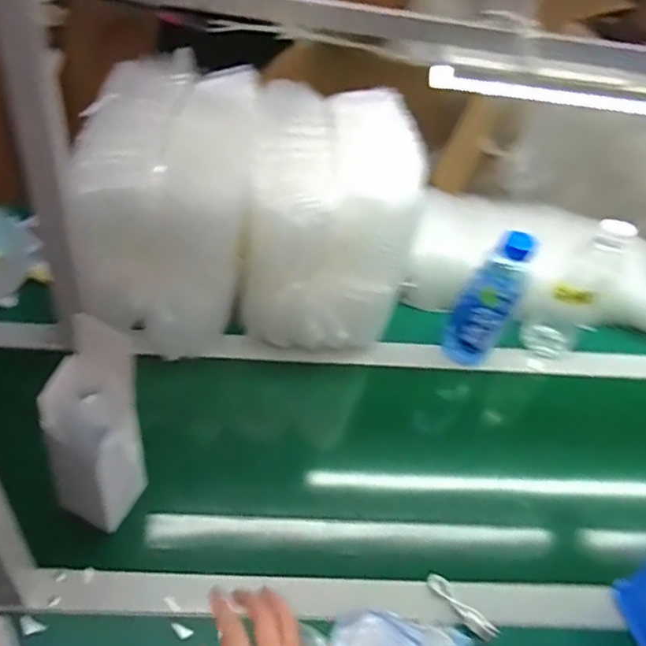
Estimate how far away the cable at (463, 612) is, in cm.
62.2
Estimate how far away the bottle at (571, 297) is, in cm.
83.6
